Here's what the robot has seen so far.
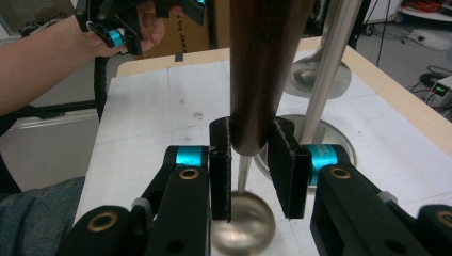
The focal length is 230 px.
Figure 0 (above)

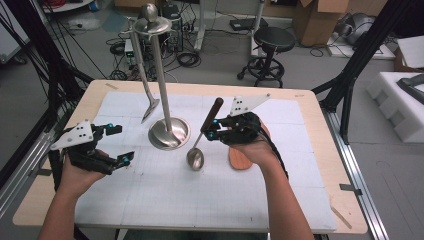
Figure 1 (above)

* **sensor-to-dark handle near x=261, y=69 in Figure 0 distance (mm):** 64
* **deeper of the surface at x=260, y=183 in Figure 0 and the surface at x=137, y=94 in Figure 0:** surface at x=137, y=94 in Figure 0
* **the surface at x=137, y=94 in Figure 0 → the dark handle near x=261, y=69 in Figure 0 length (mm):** 433
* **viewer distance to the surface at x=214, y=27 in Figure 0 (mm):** 1707
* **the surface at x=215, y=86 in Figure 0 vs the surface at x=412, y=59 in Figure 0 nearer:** surface at x=215, y=86 in Figure 0
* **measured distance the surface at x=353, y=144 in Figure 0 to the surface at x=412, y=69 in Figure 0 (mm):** 1780
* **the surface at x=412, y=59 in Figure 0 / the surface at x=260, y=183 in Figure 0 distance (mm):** 2076
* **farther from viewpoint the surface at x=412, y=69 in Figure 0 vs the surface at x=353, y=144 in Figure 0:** surface at x=412, y=69 in Figure 0
